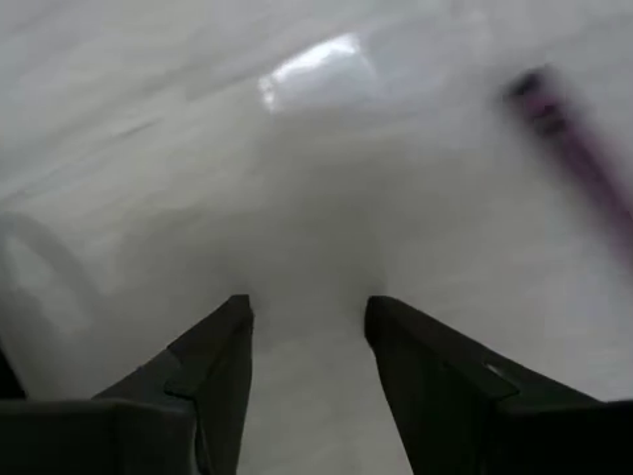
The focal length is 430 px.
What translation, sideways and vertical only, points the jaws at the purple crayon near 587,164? right: 6.0cm, up: 3.9cm
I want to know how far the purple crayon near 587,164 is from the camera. about 9.4cm
